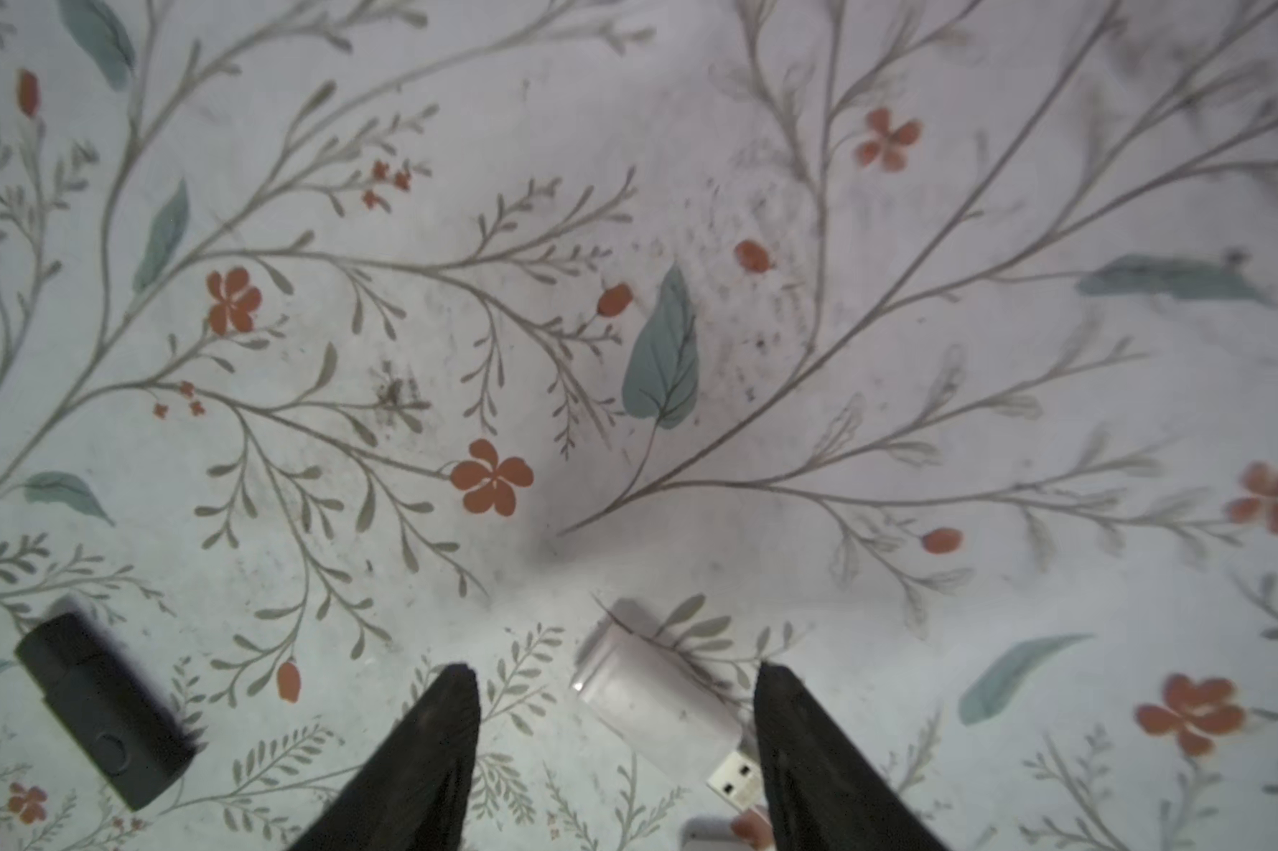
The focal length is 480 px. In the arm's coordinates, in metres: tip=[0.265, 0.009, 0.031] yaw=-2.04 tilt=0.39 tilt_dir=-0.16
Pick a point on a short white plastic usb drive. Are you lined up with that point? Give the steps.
Short white plastic usb drive: at (651, 701)
Where the gripper would land: (630, 635)
Gap right in the picture ~ 0.005 m
Gap up in the picture ~ -0.017 m
Picture right, in the arm's axes = (cos(yaw), sin(yaw)) = (cos(-2.04), sin(-2.04)) = (-0.452, -0.892)
Picture up, in the arm's axes = (-sin(yaw), cos(yaw)) = (0.892, -0.452)
Move = gap right * picture right + gap up * picture up = 0.005 * (-0.452, -0.892) + (-0.017) * (0.892, -0.452) = (-0.017, 0.003) m
New position = tip + move = (0.265, 0.009) + (-0.017, 0.003) = (0.248, 0.012) m
Distance to move = sqrt((-0.017)**2 + 0.003**2) = 0.017 m
Lined up (within 0.02 m)? 0.017 < 0.02, so yes
